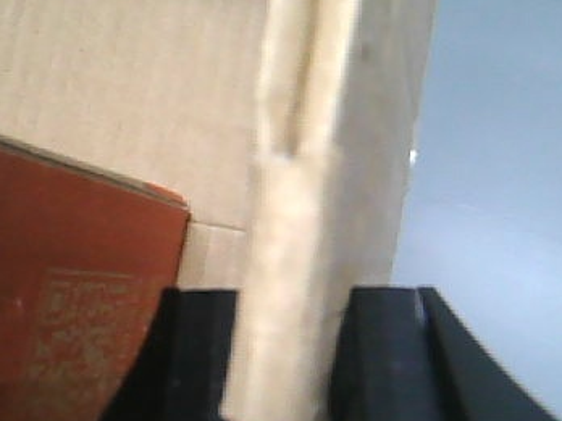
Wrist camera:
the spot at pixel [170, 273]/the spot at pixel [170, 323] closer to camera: spot at pixel [170, 323]
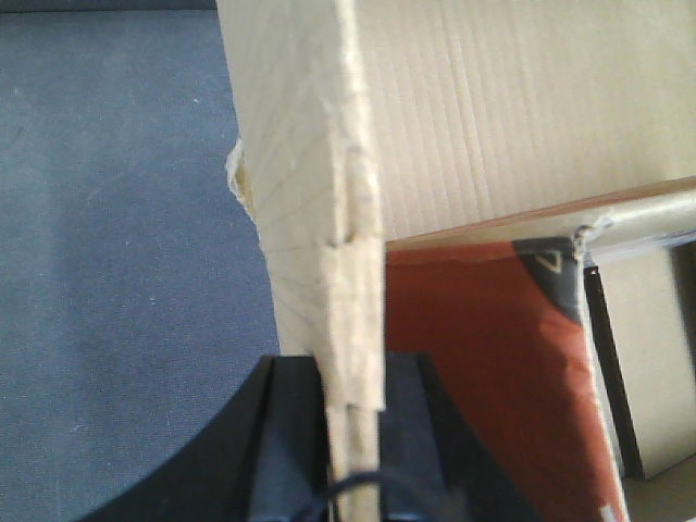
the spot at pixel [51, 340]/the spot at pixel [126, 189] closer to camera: spot at pixel [51, 340]
